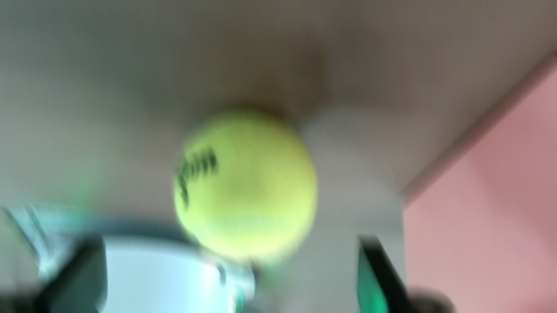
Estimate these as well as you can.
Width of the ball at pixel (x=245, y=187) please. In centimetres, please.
Approximately 6.5cm
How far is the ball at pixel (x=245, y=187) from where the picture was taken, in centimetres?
Approximately 17.5cm
